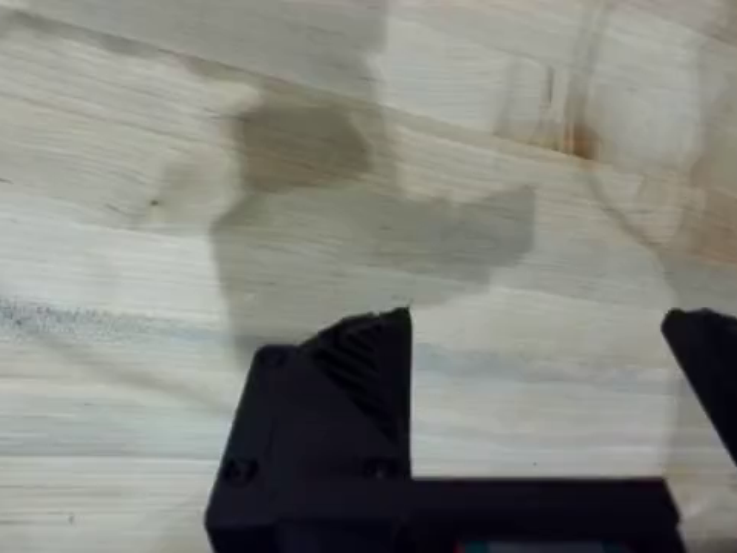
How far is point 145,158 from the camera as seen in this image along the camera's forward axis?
294 mm

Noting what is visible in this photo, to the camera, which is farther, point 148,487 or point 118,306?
point 148,487

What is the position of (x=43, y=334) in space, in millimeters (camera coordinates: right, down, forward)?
(-171, 31, 310)

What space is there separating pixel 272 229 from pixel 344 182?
49 mm

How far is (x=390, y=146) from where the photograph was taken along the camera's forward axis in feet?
1.047

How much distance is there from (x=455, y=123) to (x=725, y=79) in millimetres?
192

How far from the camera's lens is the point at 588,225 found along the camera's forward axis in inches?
14.32

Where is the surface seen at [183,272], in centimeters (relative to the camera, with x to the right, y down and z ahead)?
(-10.1, -0.2, 31.6)

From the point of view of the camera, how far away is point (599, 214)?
0.363 meters

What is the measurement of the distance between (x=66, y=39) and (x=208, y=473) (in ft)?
0.825

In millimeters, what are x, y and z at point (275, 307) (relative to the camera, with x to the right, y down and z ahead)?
(-54, 19, 333)

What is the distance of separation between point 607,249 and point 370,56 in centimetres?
20.3

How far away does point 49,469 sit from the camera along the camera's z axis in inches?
13.14

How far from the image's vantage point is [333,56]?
298 mm

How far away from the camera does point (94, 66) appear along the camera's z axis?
277mm

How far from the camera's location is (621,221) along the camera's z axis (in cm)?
36.9

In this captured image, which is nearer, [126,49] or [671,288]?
[126,49]

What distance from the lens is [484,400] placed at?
0.388m

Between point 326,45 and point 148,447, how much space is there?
252 mm

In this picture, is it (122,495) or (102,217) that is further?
(122,495)

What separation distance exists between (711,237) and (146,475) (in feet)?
1.356

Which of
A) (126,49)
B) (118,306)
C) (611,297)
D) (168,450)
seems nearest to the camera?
(126,49)

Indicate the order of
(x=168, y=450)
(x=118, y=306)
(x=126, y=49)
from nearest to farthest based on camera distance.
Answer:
(x=126, y=49) < (x=118, y=306) < (x=168, y=450)
